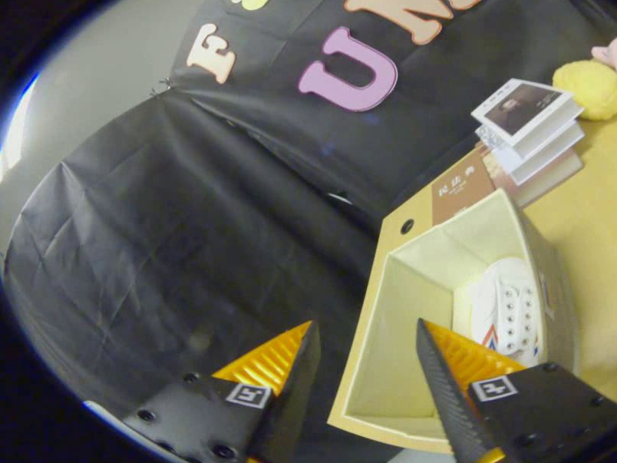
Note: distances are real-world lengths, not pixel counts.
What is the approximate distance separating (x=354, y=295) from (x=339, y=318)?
11.7cm

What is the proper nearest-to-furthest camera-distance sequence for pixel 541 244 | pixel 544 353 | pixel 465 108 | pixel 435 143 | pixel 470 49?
pixel 544 353
pixel 541 244
pixel 470 49
pixel 465 108
pixel 435 143

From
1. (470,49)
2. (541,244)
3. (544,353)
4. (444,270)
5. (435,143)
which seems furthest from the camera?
(435,143)

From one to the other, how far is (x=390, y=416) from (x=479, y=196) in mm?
484

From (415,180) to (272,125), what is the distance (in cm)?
67.3

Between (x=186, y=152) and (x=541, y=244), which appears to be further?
(x=186, y=152)

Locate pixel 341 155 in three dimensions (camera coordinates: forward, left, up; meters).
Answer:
(0.984, -0.123, 0.356)

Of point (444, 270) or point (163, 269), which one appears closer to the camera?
point (444, 270)

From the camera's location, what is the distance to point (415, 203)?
0.776 m

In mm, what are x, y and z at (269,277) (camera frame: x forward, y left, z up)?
(820, 133, -172)

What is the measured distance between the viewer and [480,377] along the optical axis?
0.064 m

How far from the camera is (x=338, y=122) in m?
0.894

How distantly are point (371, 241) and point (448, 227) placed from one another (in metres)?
0.755

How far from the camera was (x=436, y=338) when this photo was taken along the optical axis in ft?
0.344

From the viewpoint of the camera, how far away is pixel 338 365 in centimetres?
73.7

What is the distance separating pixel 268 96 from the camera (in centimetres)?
92.7

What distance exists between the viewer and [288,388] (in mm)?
84

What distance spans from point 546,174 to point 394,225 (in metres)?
0.574

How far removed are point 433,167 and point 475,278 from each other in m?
0.672

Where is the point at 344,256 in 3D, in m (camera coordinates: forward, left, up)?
(0.971, -0.140, -0.114)

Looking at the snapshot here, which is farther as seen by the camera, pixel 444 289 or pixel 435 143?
pixel 435 143

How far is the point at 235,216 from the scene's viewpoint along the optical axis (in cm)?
87.8

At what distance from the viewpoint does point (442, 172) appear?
0.850 metres
